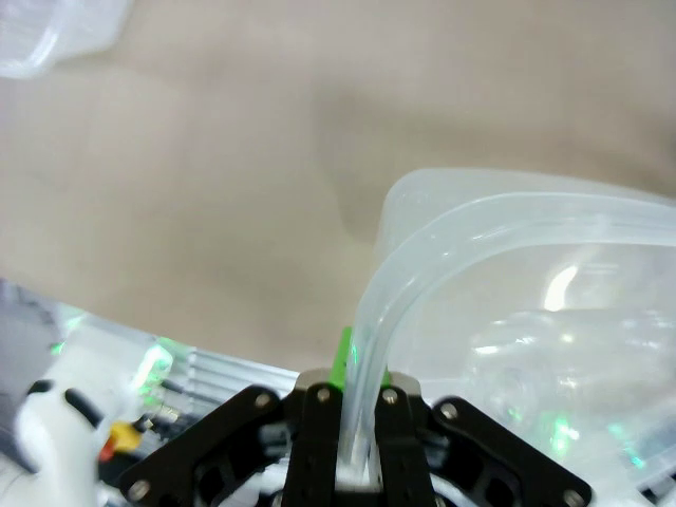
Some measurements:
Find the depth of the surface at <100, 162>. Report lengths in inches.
11 in

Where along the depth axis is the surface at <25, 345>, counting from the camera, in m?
1.34 m

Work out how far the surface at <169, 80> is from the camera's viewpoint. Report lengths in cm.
26 cm

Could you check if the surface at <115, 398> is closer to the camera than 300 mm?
no

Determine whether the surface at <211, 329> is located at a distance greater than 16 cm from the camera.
yes

